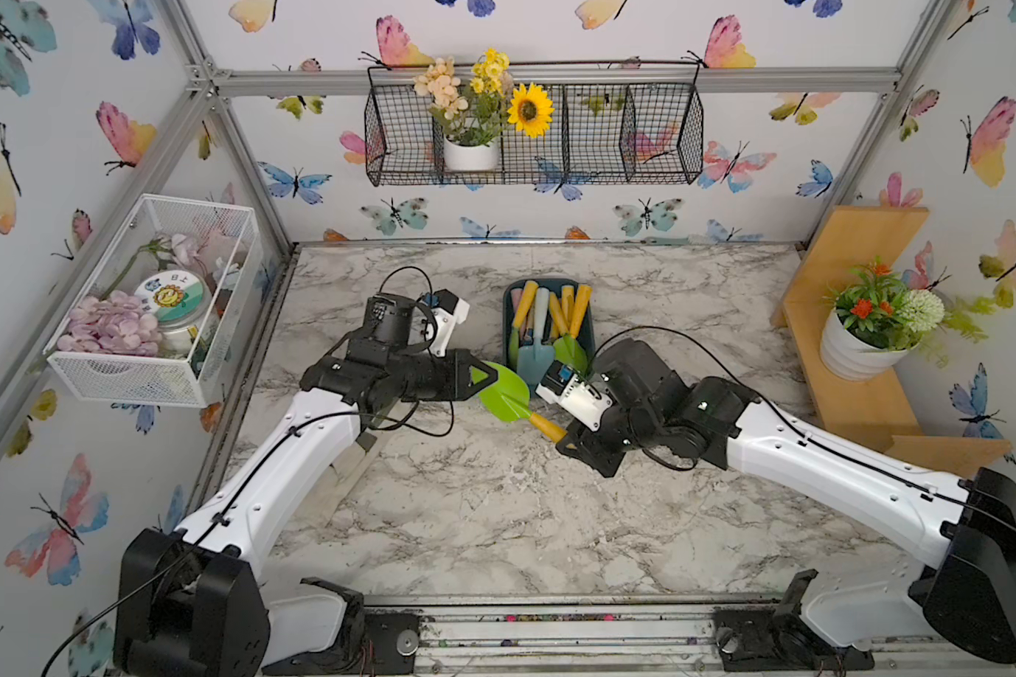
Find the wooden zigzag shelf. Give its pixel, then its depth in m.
(825, 242), 0.921 m
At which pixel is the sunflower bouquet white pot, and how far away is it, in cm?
(475, 105), 87.9 cm
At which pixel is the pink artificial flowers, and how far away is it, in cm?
(118, 323), 60.8 cm
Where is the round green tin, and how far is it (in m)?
(176, 298), 0.667 m
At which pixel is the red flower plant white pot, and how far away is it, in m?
(870, 326), 0.832 m
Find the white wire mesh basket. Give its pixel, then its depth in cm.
(162, 313), 65.3 cm
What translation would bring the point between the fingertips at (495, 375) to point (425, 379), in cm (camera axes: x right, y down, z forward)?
-8.1, -1.0, -10.6
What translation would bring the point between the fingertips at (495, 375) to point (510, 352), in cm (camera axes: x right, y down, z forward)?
1.8, -1.6, 19.0
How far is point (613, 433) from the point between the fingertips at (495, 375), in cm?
20.3
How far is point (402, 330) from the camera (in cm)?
65.7
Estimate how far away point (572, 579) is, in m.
0.811
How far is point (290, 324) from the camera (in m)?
1.100
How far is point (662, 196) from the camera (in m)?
1.188
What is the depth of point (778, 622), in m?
0.676
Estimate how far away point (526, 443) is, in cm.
94.1
